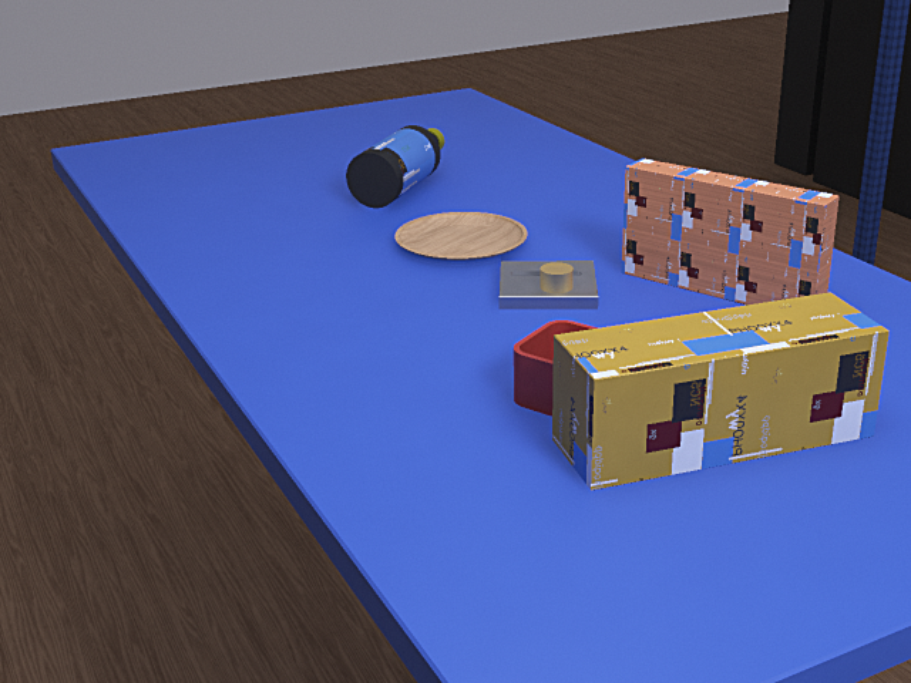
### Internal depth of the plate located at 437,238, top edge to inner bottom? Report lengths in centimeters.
0.7

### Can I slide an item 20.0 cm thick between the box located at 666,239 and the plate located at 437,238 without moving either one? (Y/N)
N

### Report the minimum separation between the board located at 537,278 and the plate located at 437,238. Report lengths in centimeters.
2.4

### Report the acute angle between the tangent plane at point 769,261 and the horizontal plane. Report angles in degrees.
90

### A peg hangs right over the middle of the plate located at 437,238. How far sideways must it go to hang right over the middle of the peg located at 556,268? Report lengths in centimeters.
17.5

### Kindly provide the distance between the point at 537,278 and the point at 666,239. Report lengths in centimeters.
12.5

